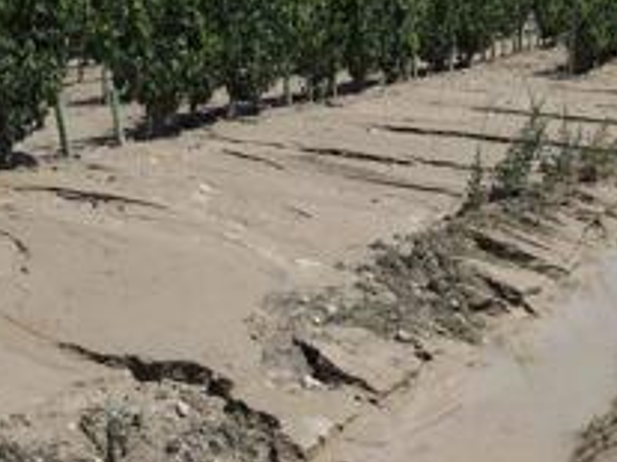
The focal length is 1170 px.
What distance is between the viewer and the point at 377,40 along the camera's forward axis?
984 inches

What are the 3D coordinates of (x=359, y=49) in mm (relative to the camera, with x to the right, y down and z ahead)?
(1042, -3766, 24246)

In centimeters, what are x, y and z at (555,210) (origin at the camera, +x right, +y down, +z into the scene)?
(290, -25, 1383)

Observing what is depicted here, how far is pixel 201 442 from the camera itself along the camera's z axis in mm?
7212

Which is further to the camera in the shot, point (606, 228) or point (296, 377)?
point (606, 228)

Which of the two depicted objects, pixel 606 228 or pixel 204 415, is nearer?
pixel 204 415

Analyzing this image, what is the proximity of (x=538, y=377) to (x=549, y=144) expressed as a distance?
7846 mm

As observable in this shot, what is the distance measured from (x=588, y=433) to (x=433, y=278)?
9.28 feet

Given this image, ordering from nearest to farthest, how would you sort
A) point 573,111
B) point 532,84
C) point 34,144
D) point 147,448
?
1. point 147,448
2. point 34,144
3. point 573,111
4. point 532,84

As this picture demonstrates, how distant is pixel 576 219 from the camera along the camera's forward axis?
45.2ft

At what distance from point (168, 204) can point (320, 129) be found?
6814 millimetres

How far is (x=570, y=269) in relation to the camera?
39.9 feet

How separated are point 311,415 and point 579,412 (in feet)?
7.04

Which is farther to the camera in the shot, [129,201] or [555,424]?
[129,201]

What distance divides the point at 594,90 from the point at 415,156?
38.8ft

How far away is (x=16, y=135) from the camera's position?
14408mm

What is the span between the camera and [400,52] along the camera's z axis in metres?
26.4

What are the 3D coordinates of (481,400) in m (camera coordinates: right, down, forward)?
(1.27, 1.25, 8.66)

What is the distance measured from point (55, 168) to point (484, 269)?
5.57 meters

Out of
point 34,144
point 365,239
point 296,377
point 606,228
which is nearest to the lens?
point 296,377

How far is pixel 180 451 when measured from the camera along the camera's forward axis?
7064mm

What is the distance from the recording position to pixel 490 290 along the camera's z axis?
35.7 feet

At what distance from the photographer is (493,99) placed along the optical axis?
2403 cm
